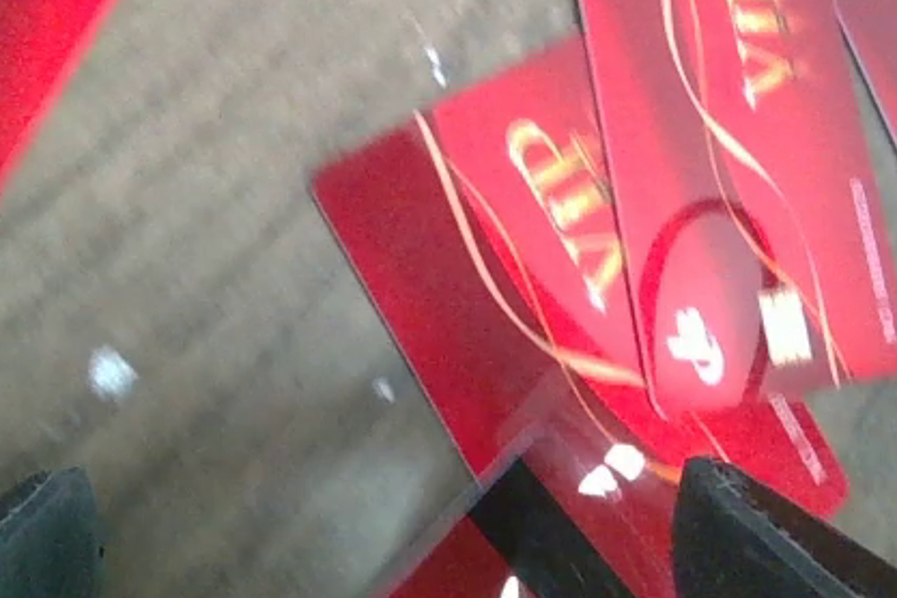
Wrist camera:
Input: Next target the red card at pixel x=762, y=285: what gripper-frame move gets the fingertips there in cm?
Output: Right by 6.1 centimeters, up by 0.3 centimeters and forward by 4.7 centimeters.
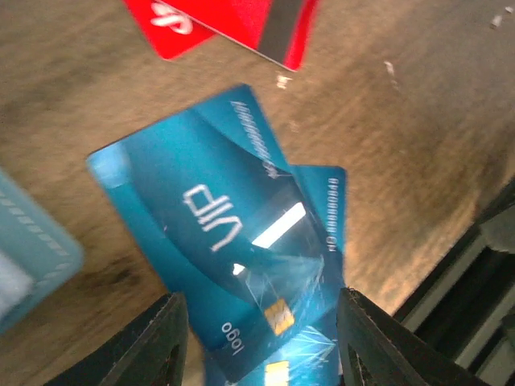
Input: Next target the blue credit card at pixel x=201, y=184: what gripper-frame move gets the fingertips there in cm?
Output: Left by 1.9 centimeters, up by 3.4 centimeters and forward by 1.8 centimeters.
